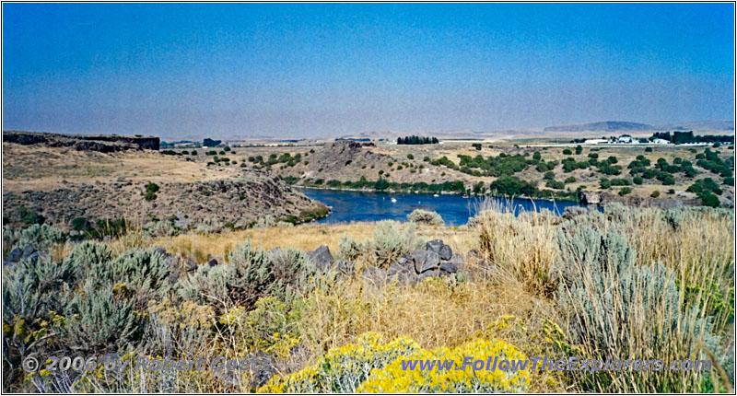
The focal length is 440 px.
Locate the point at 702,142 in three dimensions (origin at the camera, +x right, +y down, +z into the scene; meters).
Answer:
(38.61, -6.44, 50.44)

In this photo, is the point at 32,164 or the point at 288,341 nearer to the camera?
the point at 288,341

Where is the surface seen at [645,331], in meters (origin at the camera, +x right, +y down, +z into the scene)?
(1.39, 0.67, 2.18)

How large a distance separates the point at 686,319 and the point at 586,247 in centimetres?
172

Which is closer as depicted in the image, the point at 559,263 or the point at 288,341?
the point at 288,341

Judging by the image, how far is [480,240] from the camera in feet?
18.1

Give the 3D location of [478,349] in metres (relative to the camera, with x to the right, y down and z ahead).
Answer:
(0.53, 0.73, 2.09)

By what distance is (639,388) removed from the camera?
2.09 meters

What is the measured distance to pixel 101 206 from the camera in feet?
81.6

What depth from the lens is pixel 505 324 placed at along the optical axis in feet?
9.30

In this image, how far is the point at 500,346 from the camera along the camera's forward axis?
2.10m

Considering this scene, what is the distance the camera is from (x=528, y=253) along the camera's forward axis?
4.16m

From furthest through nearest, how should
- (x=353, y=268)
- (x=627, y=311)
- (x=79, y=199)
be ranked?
(x=79, y=199) > (x=353, y=268) > (x=627, y=311)

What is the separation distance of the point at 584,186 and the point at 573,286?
38.7m

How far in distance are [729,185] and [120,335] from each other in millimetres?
39388

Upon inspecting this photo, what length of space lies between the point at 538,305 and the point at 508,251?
3.78 feet

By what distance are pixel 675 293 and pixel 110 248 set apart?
6.05 m

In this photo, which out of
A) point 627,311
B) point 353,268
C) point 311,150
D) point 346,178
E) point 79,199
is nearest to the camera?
point 627,311

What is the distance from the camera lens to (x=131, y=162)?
112ft

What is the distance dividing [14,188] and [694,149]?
55.6 meters

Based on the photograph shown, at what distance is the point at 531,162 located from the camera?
48.9 metres

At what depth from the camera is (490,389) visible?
1.76 m

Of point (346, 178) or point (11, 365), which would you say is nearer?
point (11, 365)
